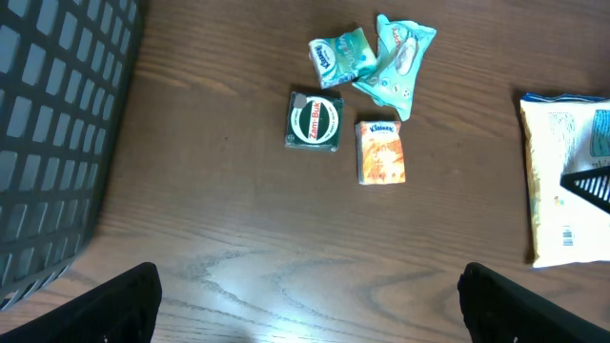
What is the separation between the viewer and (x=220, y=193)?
370 millimetres

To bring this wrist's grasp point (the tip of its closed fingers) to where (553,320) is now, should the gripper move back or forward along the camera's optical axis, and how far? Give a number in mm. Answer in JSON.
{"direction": "back", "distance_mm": 34}

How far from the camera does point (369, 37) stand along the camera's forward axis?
1.311 feet

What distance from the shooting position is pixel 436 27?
16.14 inches

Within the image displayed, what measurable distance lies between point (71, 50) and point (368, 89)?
285 mm

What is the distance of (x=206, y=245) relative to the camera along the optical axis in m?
0.365

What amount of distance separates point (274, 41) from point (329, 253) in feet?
0.895

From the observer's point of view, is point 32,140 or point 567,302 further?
point 567,302

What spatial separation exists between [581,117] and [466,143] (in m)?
0.149

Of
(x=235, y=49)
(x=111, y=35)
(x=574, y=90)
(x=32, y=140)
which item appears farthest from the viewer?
(x=574, y=90)

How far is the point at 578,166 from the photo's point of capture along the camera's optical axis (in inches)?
15.19

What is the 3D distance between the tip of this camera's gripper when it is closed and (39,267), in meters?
0.275

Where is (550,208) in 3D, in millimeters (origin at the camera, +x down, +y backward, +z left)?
(44, -378, -299)

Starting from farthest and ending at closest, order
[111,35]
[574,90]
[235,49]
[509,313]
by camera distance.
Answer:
[574,90], [235,49], [111,35], [509,313]

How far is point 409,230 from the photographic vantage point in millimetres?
387

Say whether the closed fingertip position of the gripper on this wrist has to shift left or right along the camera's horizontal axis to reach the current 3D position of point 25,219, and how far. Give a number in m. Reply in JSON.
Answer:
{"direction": "left", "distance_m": 0.206}

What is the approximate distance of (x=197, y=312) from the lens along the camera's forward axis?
0.359 metres

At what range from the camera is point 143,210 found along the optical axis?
0.361m

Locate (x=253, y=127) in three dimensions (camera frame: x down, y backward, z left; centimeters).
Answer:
(-5.5, -37.8, 6.7)

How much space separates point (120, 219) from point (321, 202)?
0.776 feet

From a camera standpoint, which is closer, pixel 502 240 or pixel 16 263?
pixel 16 263

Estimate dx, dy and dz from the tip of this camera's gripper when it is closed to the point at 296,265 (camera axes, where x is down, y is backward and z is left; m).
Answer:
(0.078, -0.277, 0.012)

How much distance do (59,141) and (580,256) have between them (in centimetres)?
57.4

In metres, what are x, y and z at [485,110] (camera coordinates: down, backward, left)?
(-0.082, -0.408, -0.236)

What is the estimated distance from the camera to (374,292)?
14.90 inches

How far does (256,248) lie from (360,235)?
0.417 feet
